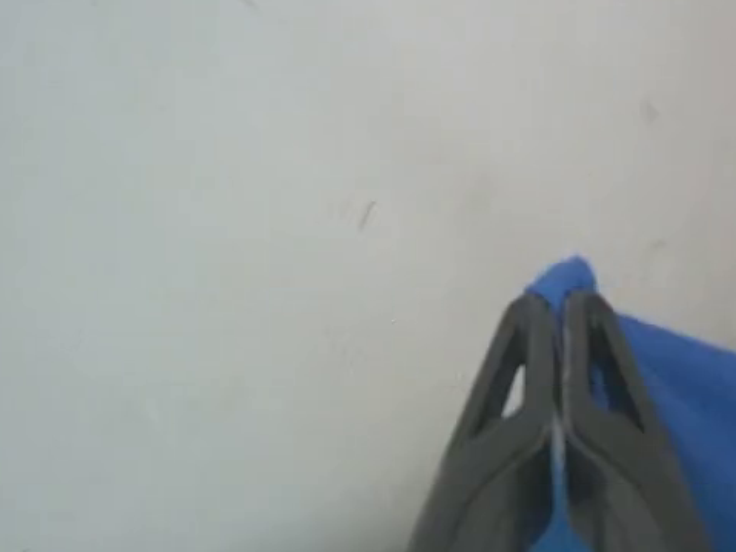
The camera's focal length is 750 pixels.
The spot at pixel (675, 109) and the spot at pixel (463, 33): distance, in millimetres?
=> The distance of the spot at pixel (675, 109) from the spot at pixel (463, 33) is about 121 millimetres.
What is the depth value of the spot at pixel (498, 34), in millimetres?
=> The distance from the camera to the spot at pixel (498, 34) is 308 millimetres.
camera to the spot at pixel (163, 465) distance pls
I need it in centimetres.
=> The z-distance from the camera to the spot at pixel (163, 465) is 39.5 centimetres.
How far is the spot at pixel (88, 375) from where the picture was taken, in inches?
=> The range from the camera to the spot at pixel (88, 375) is 14.0 inches.
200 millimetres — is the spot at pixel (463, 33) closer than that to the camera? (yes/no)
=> no
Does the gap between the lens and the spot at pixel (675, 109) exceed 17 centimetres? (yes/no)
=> yes
